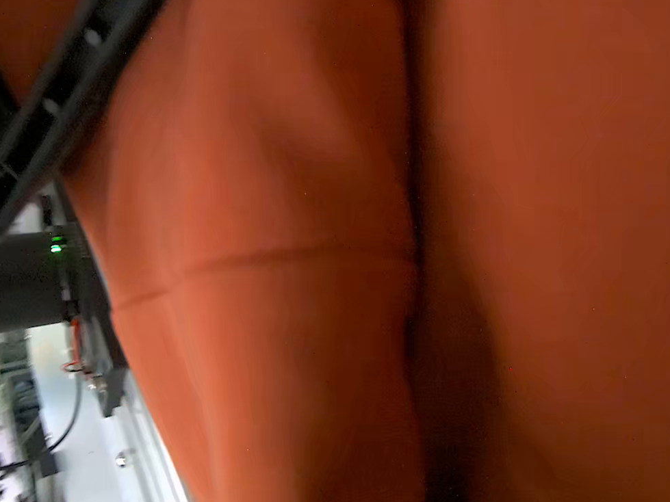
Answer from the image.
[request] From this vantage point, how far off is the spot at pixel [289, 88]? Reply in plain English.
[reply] The camera is 6.4 cm from the spot at pixel [289, 88].
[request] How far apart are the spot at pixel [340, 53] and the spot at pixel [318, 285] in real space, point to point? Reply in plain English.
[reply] It's about 2.9 cm.
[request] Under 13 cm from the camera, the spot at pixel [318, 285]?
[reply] Yes.
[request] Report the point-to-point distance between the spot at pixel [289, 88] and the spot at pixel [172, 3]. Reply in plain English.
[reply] Estimated: 3.0 cm.
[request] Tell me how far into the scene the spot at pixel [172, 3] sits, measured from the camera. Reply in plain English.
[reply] Maybe 7.8 cm.
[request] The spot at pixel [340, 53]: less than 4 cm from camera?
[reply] No.
